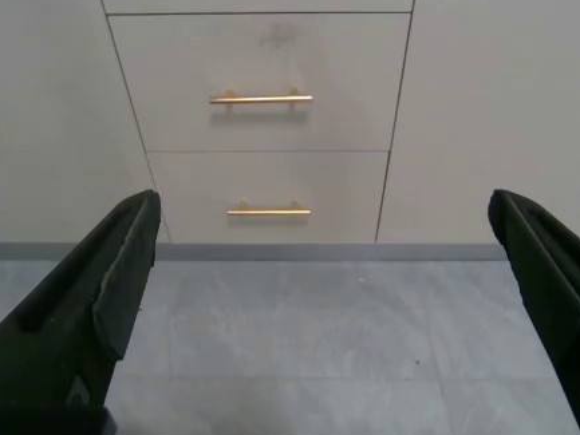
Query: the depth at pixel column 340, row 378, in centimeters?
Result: 80.0 centimeters
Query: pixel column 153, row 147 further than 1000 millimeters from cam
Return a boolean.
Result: false
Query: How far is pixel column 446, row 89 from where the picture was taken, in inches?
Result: 26.3 inches
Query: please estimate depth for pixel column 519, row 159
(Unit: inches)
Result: 30.0 inches
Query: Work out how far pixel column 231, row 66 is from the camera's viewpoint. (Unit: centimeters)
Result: 64.7 centimeters
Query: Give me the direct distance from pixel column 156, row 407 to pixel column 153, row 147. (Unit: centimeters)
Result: 45.2 centimeters
